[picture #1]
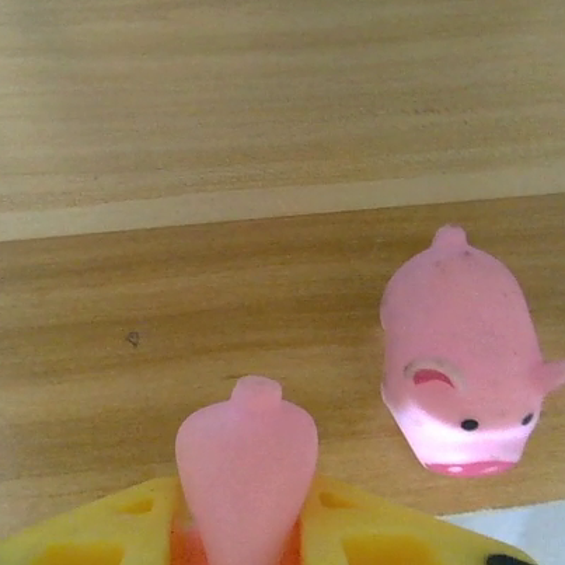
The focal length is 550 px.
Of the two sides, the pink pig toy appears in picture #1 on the right.
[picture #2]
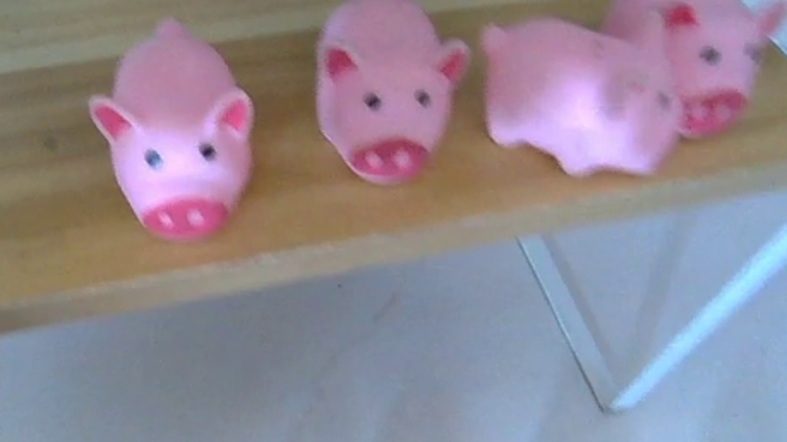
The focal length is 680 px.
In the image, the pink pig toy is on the left.
